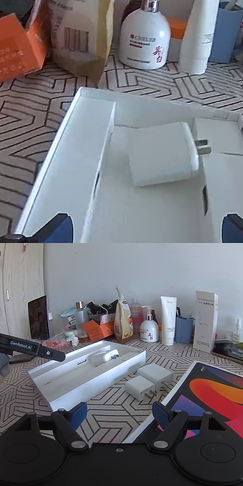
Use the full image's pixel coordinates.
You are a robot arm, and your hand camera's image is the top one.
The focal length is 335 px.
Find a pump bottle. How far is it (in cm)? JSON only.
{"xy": [145, 36], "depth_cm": 46.6}
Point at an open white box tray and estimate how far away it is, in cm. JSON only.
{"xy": [51, 174], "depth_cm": 23.6}
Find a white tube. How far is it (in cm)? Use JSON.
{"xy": [203, 18], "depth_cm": 45.9}
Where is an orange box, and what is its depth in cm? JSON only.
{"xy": [2, 49], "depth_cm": 36.3}
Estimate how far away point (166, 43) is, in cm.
48.8
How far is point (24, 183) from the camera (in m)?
0.264
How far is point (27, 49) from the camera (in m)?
0.374
